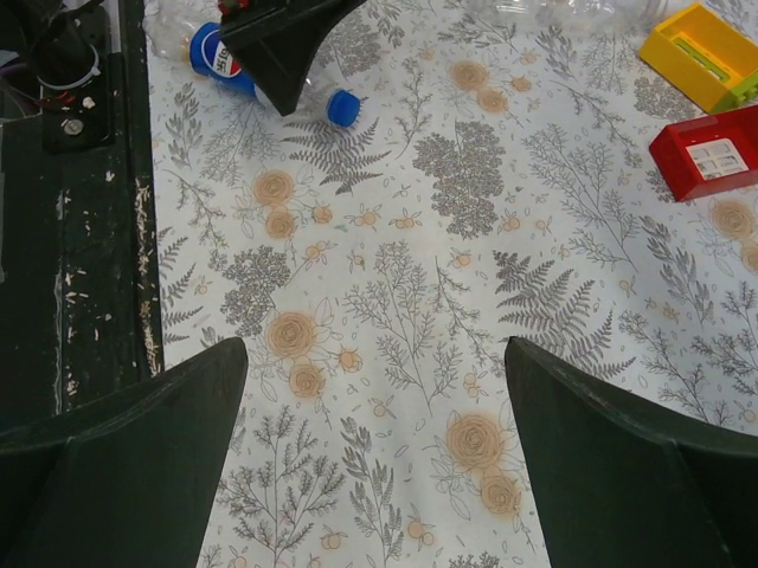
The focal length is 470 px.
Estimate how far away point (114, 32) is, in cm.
52.9
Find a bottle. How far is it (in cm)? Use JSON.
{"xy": [180, 36], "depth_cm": 52.0}
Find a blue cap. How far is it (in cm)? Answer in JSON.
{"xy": [344, 107], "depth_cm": 42.3}
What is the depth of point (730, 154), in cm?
44.1
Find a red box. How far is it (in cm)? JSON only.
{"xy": [706, 156], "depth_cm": 44.0}
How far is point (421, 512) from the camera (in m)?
0.343
